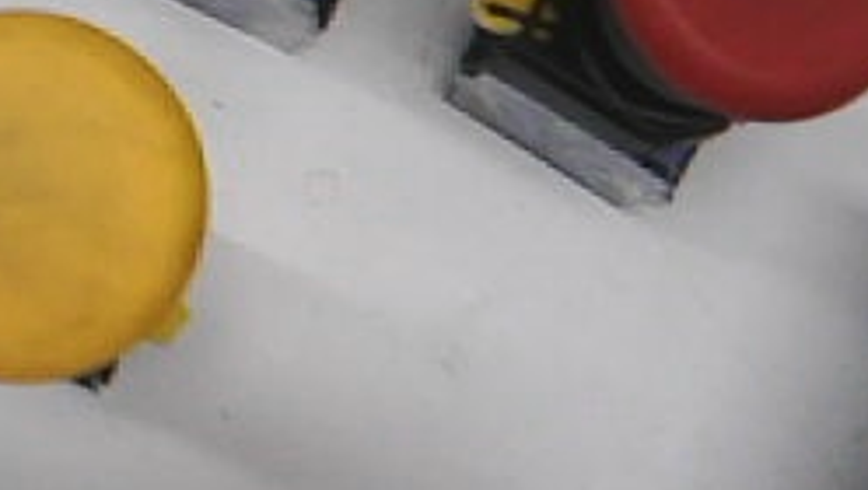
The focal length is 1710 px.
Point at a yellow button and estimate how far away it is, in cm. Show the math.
Location: (19, 187)
Edge pixels: (19, 12), (19, 379)
Apparent size = 379 - 12 = 367 px
Physical size ~ 3.8 cm
Depth = focal length * physical size / apparent size = 1710 * 3.8 / 367 = 17.7 cm
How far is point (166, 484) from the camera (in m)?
0.247
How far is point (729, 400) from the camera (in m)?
0.264
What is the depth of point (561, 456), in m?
0.258
